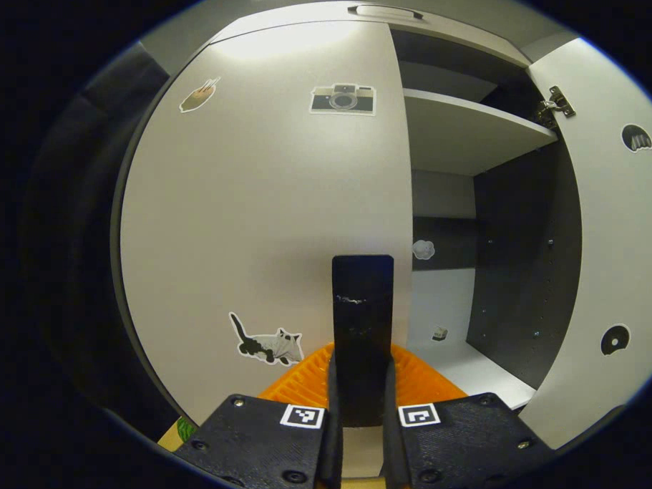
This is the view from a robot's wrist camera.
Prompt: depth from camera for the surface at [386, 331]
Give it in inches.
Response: 4.2 in.

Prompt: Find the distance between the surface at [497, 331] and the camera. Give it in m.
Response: 0.320 m.

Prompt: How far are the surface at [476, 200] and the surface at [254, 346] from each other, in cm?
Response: 50.4 cm.

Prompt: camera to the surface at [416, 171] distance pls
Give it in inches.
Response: 16.8 in.

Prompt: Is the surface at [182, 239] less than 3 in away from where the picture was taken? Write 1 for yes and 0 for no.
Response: 0

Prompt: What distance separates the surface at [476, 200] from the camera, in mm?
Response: 414 mm.

